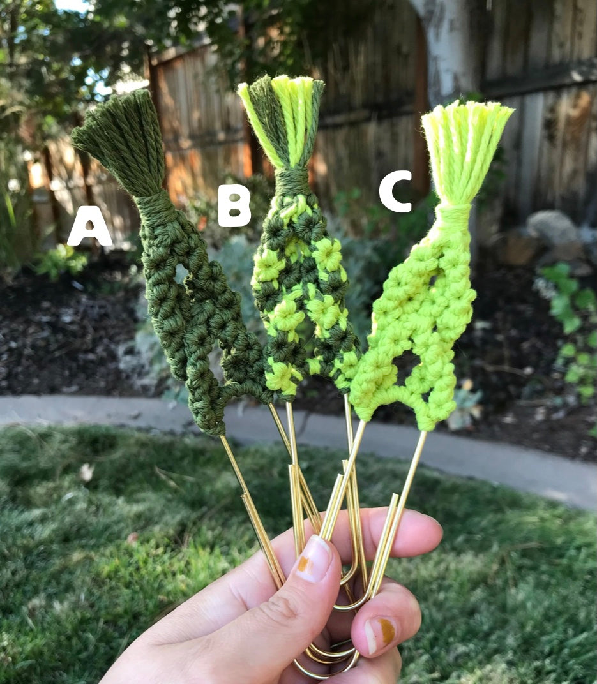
From the lens, pixel (x=446, y=144) is about 210 millimeters away.
Measured from the camera, the two-tone green macrame bookmark @ (x=296, y=260) is 227 millimeters away.
In this image, the depth of pixel (x=312, y=251) is roughly 221 millimeters.
